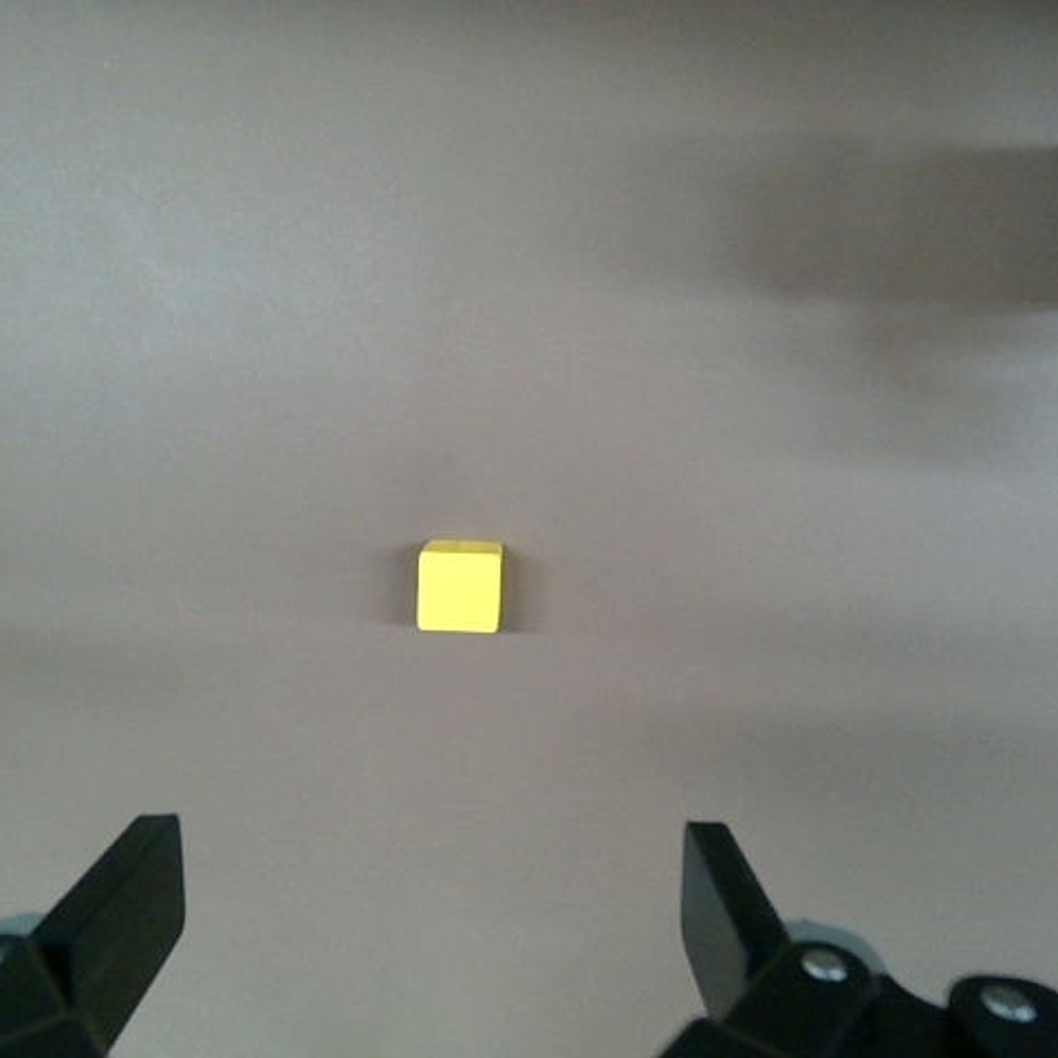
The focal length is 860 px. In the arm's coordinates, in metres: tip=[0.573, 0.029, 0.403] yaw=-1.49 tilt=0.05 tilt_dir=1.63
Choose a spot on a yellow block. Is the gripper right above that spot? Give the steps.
Yellow block: at (459, 571)
Where the gripper would land: (501, 563)
Offset right in the picture ~ -0.025 m
Offset up in the picture ~ -0.004 m
Picture right, in the arm's axes = (cos(yaw), sin(yaw)) = (cos(-1.49), sin(-1.49)) = (0.081, -0.997)
Picture up, in the arm's axes = (-sin(yaw), cos(yaw)) = (0.997, 0.081)
Move = offset right * picture right + offset up * picture up = -0.025 * (0.081, -0.997) + (-0.004) * (0.997, 0.081) = (-0.006, 0.025) m
Target = tip + move = (0.573, 0.029) + (-0.006, 0.025) = (0.567, 0.054) m
Distance to move = sqrt((-0.006)**2 + 0.025**2) = 0.026 m
Lined up (within 0.02 m)? 0.026 >= 0.02, so no
